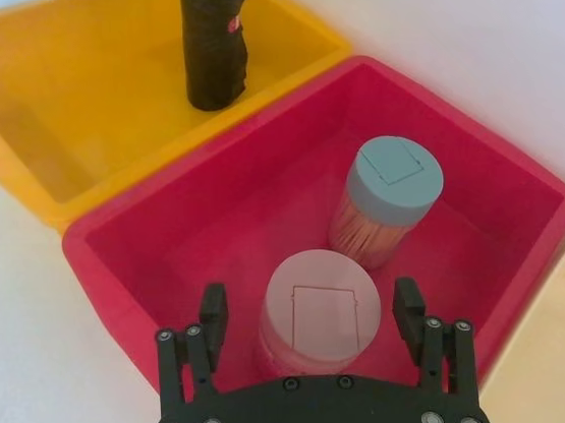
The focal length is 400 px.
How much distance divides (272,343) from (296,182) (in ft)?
0.527

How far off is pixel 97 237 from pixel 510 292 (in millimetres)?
222

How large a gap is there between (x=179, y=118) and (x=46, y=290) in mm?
165

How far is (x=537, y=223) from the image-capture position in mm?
276

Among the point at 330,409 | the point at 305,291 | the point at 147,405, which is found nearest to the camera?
the point at 330,409

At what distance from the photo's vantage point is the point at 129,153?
0.317m

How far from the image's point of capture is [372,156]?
8.75 inches

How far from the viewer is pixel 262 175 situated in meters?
0.299

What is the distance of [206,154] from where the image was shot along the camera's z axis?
0.798 ft

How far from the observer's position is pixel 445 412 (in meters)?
0.104

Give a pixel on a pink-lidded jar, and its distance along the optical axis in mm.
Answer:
[319, 305], 173 mm

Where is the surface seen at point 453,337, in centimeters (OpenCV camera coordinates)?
(6.2, 4.5, 14.3)

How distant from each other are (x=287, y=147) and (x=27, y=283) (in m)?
0.197

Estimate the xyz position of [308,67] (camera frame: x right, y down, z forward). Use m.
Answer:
(0.020, -0.110, 0.302)

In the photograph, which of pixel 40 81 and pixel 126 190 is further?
pixel 40 81

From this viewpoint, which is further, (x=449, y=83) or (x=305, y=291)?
(x=449, y=83)

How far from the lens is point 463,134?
284 millimetres

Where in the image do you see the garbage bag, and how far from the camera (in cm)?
[233,26], 27.7 cm

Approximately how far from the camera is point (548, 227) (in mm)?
240
